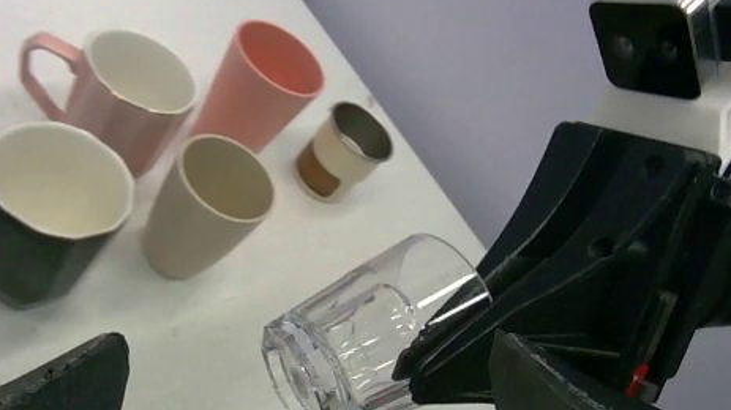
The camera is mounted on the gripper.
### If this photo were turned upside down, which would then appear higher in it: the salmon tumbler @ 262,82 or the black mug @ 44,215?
The black mug.

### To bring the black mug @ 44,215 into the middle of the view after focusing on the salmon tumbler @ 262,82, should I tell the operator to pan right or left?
Left.

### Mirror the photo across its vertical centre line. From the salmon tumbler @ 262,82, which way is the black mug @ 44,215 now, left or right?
Right.

